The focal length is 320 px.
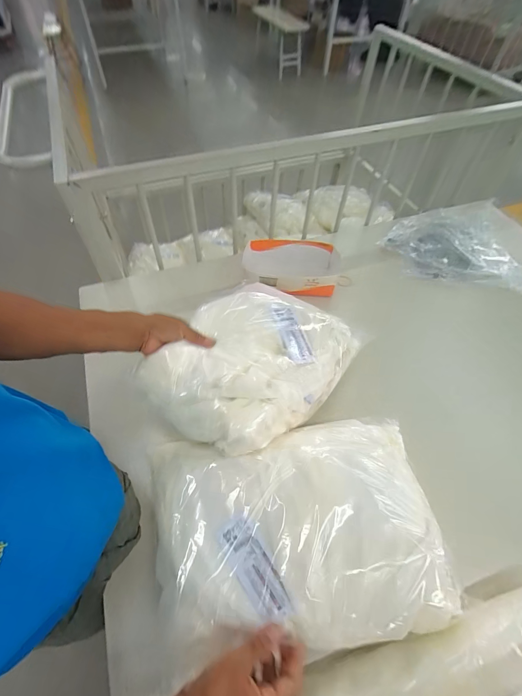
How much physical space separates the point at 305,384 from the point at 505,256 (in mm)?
626

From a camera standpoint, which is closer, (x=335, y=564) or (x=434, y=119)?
(x=335, y=564)

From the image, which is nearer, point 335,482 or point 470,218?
point 335,482

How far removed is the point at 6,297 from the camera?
0.375m

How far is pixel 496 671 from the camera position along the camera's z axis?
315mm

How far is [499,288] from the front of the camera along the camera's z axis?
0.748 m

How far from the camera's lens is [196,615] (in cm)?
32.6

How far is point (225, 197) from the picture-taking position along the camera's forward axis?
1.474 metres

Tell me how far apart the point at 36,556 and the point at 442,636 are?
449 millimetres

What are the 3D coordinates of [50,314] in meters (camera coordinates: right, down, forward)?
(-0.275, -0.041, 0.403)

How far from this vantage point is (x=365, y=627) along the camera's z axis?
34.0cm

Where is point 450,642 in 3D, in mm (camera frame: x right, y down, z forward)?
(218, 342, 344)

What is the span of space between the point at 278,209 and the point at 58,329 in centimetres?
118.3

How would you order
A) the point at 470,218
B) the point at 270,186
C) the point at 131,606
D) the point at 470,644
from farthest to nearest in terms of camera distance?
the point at 270,186
the point at 470,218
the point at 131,606
the point at 470,644

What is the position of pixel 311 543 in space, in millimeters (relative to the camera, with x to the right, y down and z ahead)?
(64, 250, 381)

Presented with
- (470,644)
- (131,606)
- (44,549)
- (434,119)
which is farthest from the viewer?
(434,119)

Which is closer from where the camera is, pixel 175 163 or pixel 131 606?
pixel 131 606

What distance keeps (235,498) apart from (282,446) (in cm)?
10.4

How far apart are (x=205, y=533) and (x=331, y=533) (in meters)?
0.163

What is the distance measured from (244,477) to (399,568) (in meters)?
0.214

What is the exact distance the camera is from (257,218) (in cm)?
147.0

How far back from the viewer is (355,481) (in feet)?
1.374

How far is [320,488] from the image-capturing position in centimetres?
41.5
